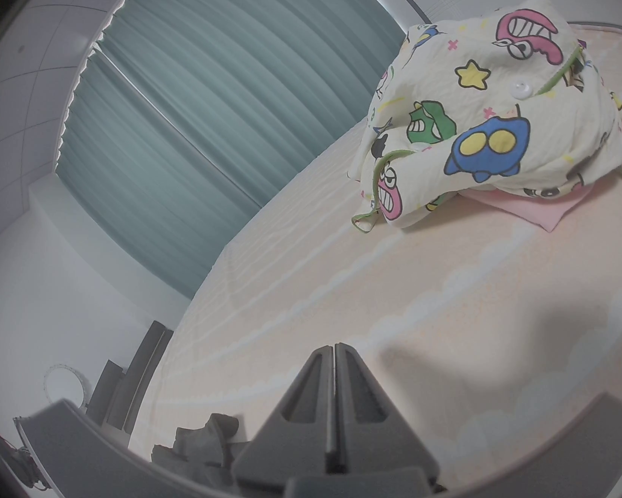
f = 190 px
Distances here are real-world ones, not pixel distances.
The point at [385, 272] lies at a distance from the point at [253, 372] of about 17.7 cm.
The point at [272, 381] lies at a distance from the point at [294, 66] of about 158.3 cm.
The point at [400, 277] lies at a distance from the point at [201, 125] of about 168.1 cm.
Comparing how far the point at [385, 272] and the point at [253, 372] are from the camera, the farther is the point at [253, 372].
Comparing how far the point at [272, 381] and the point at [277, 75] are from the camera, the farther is the point at [277, 75].
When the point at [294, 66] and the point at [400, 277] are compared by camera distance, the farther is the point at [294, 66].
